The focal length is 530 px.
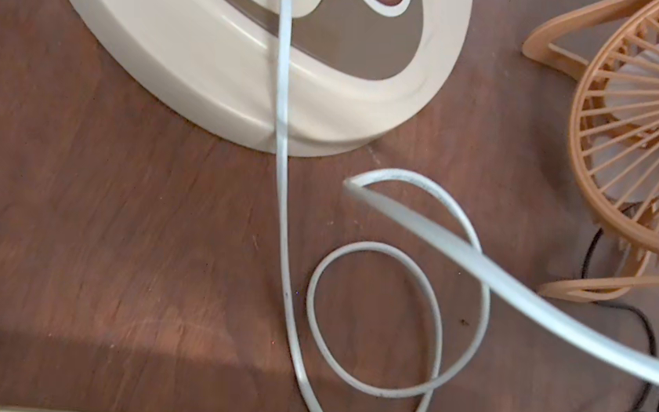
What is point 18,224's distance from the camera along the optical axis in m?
0.165

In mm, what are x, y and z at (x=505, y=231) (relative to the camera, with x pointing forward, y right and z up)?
(309, 95, -16)

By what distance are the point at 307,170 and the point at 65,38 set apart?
10.9 centimetres

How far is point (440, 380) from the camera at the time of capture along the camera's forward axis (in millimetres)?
256

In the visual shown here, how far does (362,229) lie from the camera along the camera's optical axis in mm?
252

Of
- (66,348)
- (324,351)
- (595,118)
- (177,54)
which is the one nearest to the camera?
(66,348)

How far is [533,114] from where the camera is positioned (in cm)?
34.3

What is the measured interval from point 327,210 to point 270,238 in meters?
0.033

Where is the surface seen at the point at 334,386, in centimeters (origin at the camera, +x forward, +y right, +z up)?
(22.4, 0.1, -7.4)

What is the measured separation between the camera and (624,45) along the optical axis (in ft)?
0.993

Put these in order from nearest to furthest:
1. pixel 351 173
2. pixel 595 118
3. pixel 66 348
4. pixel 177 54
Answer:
pixel 66 348, pixel 177 54, pixel 351 173, pixel 595 118

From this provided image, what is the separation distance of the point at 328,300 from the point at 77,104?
4.95 inches

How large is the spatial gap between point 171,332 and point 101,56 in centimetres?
10.0

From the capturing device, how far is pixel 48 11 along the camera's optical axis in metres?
0.188

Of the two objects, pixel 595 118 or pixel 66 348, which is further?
pixel 595 118

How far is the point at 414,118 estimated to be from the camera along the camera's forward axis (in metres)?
0.286

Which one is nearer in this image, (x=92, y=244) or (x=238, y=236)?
(x=92, y=244)

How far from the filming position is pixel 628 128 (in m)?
0.291

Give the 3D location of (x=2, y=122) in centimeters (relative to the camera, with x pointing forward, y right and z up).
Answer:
(16.9, -11.2, 2.6)

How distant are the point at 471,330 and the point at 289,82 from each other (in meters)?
0.151

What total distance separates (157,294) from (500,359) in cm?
18.8

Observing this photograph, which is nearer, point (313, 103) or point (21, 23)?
point (21, 23)

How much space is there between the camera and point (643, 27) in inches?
11.78
